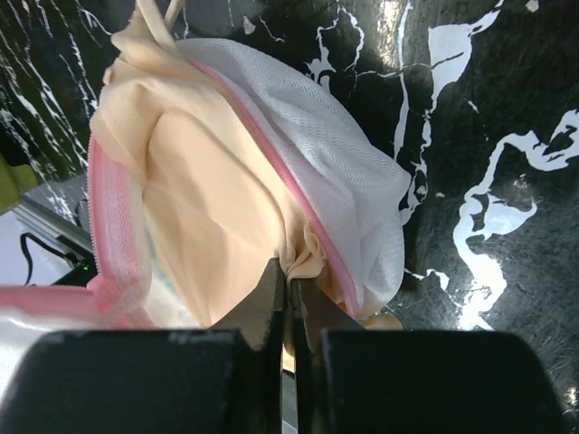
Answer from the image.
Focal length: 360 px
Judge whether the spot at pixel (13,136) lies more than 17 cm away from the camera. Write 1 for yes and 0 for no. 1
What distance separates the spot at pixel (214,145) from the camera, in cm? 12.8 cm
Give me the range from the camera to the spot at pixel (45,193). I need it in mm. 461 mm
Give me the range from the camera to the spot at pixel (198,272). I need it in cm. 15.7 cm
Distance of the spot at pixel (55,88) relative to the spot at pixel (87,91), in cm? 4.8 cm
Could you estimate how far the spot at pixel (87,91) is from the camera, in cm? 24.8 cm
